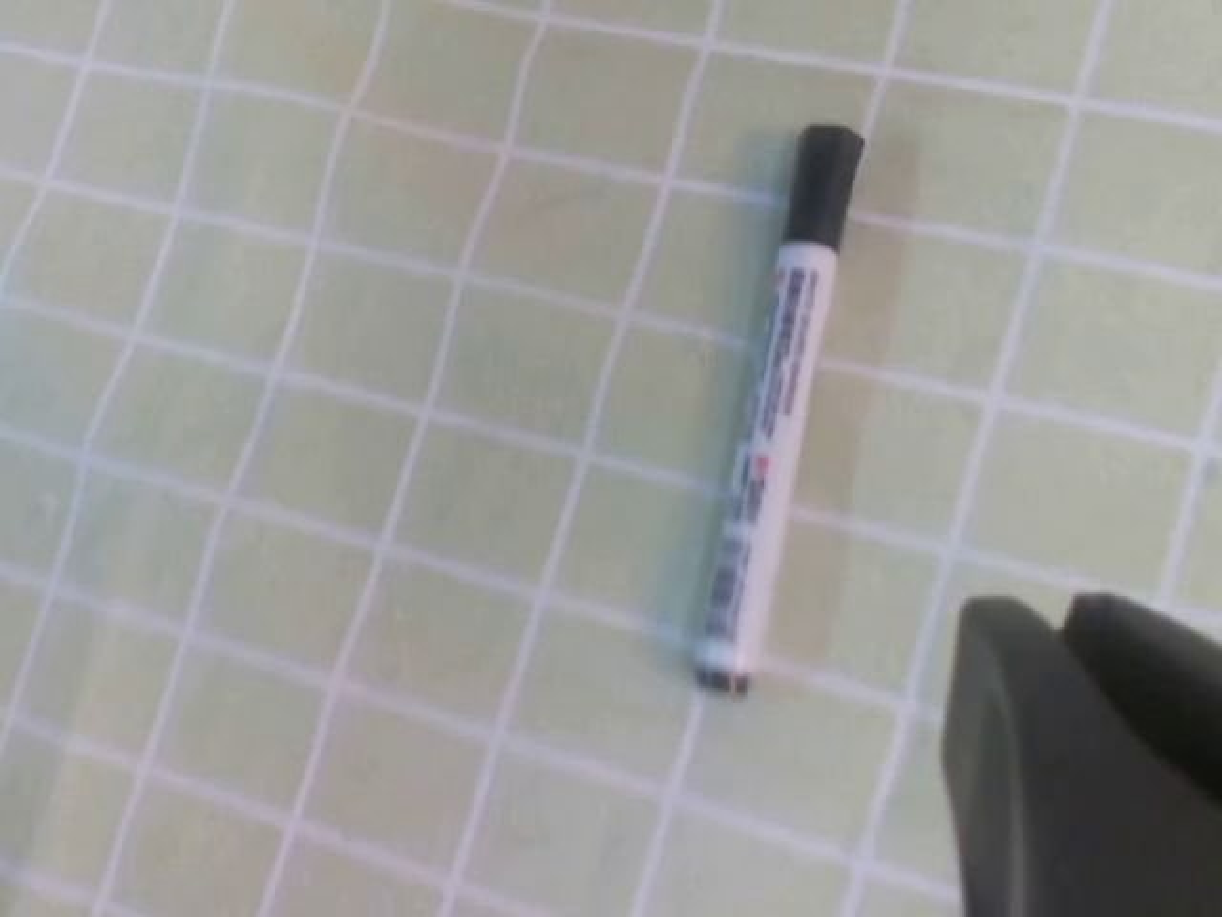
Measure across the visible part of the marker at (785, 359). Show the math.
True size ≈ 14.6 cm
Endpoints: (719, 689), (832, 127)
Apparent size = sqrt((832 - 719)^2 + (689 - 127)^2) = 573 px
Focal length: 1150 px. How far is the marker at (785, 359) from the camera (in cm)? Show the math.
Distance from the camera = focal length * true size / apparent size = 1150 * 14.6 / 573 = 29.3 cm
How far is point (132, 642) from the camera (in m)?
0.336
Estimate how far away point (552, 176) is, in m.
0.326
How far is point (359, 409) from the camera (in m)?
0.331
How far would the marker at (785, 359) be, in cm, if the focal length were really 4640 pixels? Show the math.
Distance from the camera = focal length * true size / apparent size = 4640 * 14.6 / 573 = 118.2 cm
